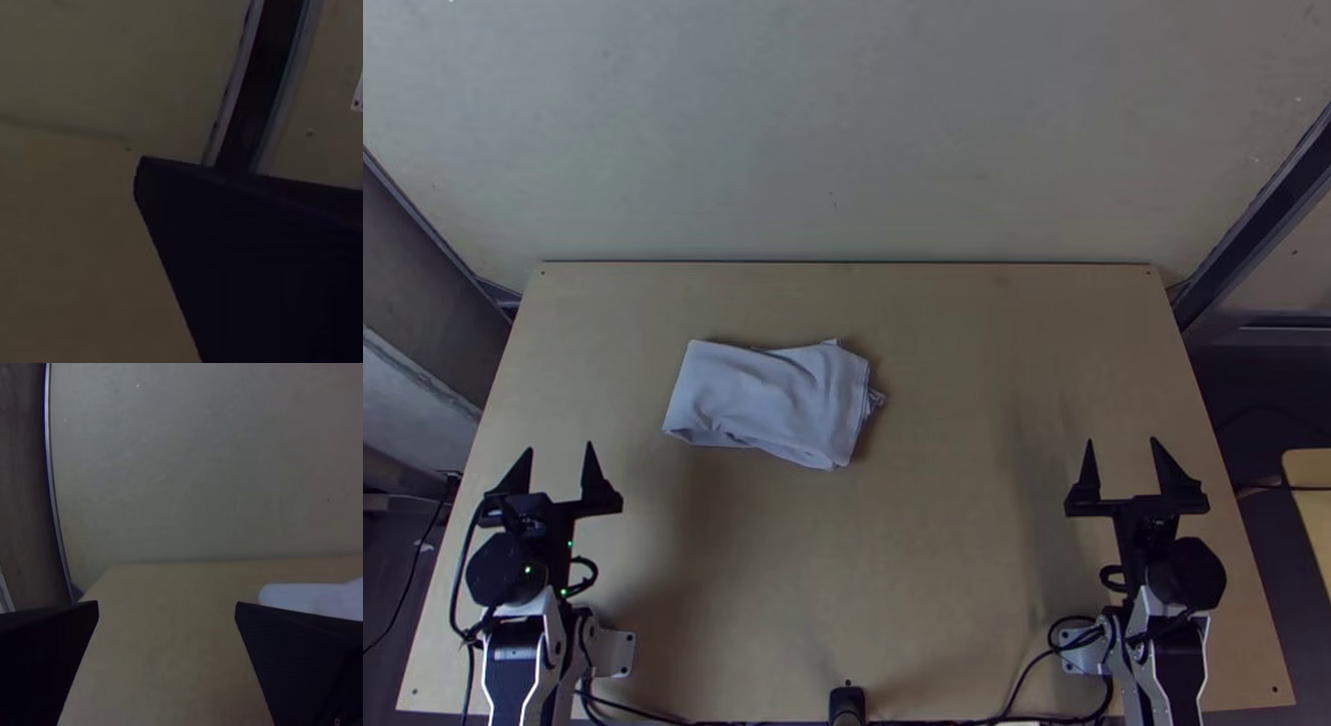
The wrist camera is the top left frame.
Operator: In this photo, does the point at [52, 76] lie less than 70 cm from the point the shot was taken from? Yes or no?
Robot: Yes
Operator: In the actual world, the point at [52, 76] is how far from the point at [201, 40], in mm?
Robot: 186 mm
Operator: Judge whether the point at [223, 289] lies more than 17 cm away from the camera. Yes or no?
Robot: No
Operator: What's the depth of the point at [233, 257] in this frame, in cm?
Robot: 8.7 cm
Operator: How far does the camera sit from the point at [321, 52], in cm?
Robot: 69.0 cm
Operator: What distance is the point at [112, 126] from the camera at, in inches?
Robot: 24.3 in
